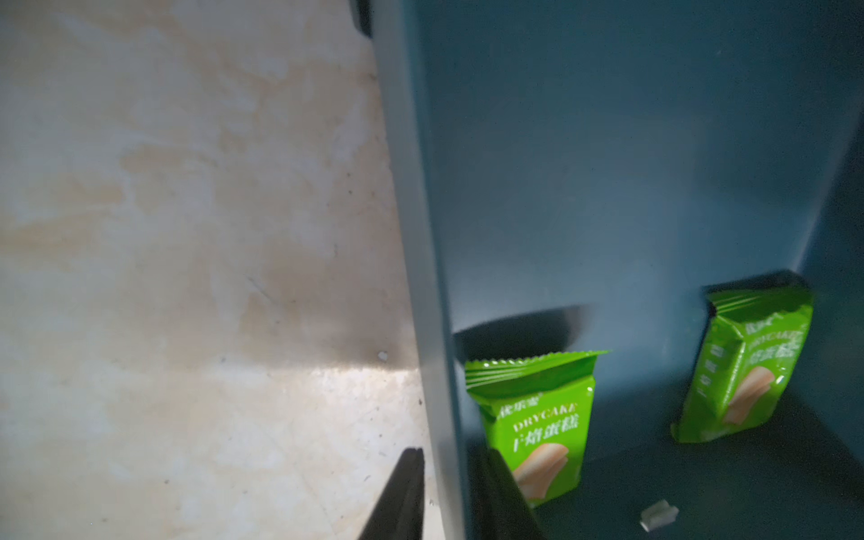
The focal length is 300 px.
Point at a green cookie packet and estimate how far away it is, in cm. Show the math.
Location: (760, 323)
Edge pixels: (724, 435), (764, 289)
Size in the image = √((764 − 724)² + (435 − 289)²) = 151 px
Actual size ≈ 6.6 cm
Depth = focal length × actual size / size in the image = 300 × 6.6 / 151 = 13.1 cm
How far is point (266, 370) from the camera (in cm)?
10.4
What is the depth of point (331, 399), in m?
0.11
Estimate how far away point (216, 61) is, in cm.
7.5
